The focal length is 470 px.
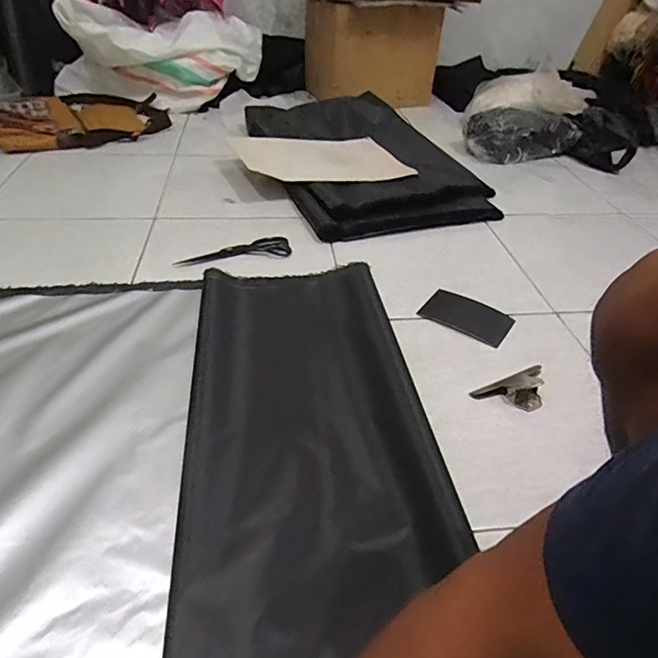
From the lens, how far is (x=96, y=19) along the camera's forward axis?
1500mm

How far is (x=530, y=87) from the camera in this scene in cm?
151.4

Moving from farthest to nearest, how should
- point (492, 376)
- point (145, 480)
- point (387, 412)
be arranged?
point (492, 376) → point (387, 412) → point (145, 480)

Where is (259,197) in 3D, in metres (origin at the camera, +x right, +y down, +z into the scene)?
(-0.181, -0.344, 1.232)

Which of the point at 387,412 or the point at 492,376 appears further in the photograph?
the point at 492,376

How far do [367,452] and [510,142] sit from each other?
1.248m

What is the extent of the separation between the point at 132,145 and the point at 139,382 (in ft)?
3.380

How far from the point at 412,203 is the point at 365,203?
0.120 m

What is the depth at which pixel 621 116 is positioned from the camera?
1.575 m

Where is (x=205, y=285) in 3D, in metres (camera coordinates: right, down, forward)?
(-0.229, -0.082, 0.877)

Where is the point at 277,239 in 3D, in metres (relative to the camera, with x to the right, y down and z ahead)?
(-0.113, -0.197, 1.035)

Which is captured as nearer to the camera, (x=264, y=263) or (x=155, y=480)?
(x=155, y=480)

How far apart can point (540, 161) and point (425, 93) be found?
63.4 centimetres

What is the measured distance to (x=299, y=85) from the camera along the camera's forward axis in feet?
6.633

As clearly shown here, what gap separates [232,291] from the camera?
0.851 meters

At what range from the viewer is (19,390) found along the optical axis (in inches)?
26.13

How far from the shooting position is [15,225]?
1056mm

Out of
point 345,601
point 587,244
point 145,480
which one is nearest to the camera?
point 345,601

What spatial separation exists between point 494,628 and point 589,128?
1.722 m

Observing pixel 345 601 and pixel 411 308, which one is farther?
pixel 411 308

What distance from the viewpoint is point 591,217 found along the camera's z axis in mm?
1290

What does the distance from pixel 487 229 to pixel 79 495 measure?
3.346 feet

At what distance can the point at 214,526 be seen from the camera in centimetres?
53.8
